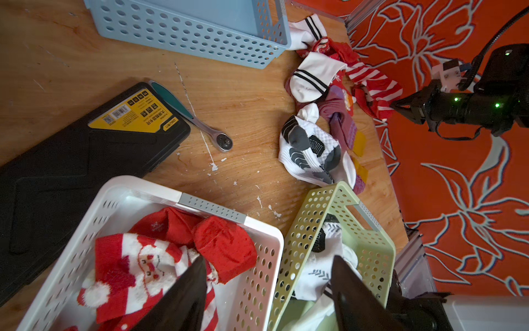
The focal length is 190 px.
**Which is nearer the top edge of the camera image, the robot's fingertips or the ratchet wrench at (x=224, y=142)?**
the ratchet wrench at (x=224, y=142)

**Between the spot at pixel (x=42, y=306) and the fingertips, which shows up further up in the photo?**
the fingertips

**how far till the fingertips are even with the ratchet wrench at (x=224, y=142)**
220mm

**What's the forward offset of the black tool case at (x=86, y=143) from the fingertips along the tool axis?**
133mm

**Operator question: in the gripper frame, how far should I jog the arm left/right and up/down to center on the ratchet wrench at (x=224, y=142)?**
left 70mm, down 24mm

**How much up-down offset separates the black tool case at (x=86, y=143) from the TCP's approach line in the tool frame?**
up 9mm

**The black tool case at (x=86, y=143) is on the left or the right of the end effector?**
left

